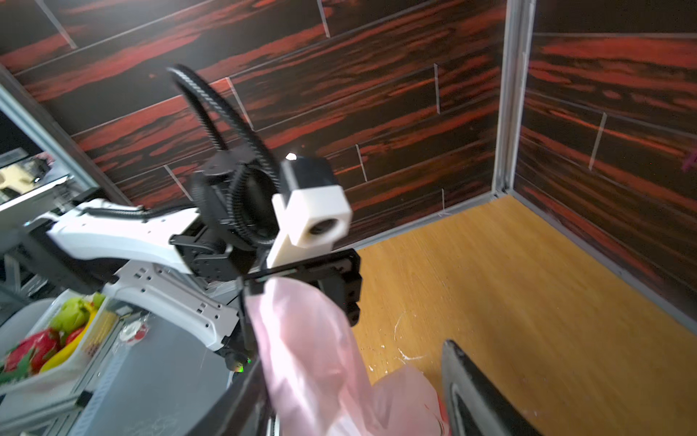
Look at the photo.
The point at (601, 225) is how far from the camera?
Roughly 52 cm.
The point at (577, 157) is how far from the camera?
Roughly 52 cm.
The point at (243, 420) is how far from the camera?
Roughly 6 cm.
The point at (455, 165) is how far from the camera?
Roughly 74 cm.
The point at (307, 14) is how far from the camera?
Roughly 49 cm.
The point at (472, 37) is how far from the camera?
Roughly 56 cm.
